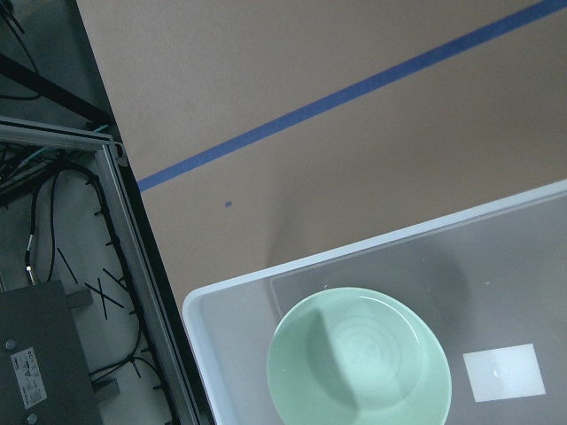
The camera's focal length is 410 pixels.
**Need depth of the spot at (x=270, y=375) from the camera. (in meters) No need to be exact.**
0.29 meters

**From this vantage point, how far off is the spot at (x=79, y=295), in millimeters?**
1285 millimeters

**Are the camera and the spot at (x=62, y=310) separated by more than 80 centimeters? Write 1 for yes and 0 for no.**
1

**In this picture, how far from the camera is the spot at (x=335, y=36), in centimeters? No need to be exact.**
30 centimeters

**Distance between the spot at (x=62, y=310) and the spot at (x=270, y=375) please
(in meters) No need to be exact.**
1.13 meters

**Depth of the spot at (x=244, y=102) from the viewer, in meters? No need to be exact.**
0.33 meters

